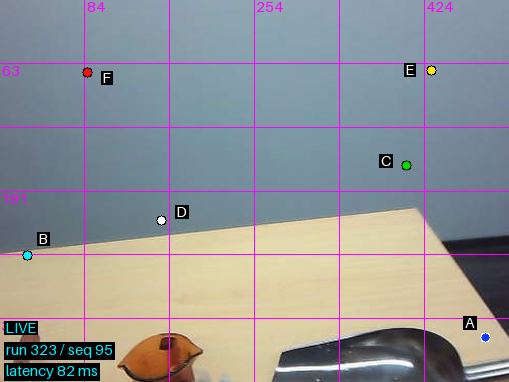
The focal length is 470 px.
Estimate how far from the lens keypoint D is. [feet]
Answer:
About 6.2 ft.
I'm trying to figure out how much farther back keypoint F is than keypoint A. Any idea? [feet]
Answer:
About 4.0 ft.
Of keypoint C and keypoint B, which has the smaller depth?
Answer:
Keypoint B.
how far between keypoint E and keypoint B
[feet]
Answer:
About 4.9 ft.
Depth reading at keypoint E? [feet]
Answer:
About 5.7 ft.
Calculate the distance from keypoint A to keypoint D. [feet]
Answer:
About 5.1 ft.
